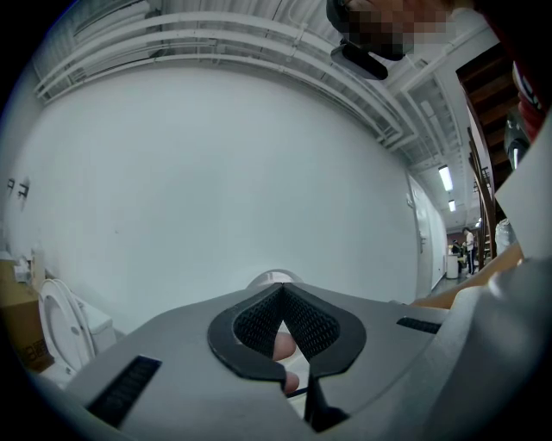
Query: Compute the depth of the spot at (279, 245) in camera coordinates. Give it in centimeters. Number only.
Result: 56.7
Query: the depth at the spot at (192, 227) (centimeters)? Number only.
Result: 46.1
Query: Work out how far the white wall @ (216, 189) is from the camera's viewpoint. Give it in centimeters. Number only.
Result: 51.9
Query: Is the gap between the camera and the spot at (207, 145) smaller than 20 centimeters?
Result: no
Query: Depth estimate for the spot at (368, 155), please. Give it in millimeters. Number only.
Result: 1041
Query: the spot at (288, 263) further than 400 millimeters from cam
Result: yes
